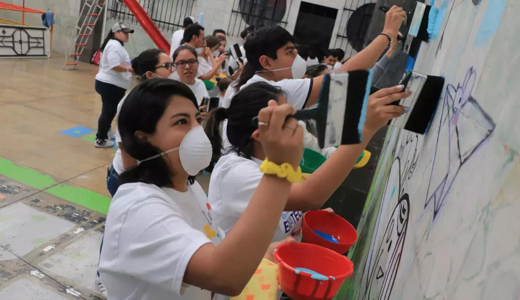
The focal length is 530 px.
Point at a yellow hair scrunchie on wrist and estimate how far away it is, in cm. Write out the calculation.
Position in the image: (282, 170)
Endpoints: (260, 165), (302, 177)
Apparent size = √((302 − 260)² + (177 − 165)²) = 44 px
Actual size ≈ 9.6 cm
Depth = focal length × actual size ÷ apparent size = 530 × 9.6 ÷ 44 = 115.6 cm
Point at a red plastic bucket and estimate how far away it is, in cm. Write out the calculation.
Position in the image: (314, 264)
Endpoints: (278, 264), (351, 274)
Apparent size = √((351 − 278)² + (274 − 264)²) = 74 px
Actual size ≈ 22.0 cm
Depth = focal length × actual size ÷ apparent size = 530 × 22.0 ÷ 74 = 157.6 cm
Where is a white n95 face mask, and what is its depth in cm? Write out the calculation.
Position in the image: (192, 151)
Endpoints: (141, 162), (210, 142)
Apparent size = √((210 − 141)² + (162 − 142)²) = 72 px
Actual size ≈ 19.8 cm
Depth = focal length × actual size ÷ apparent size = 530 × 19.8 ÷ 72 = 145.8 cm
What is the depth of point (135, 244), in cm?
121.8
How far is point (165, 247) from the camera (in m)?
1.191
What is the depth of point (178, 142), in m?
1.444
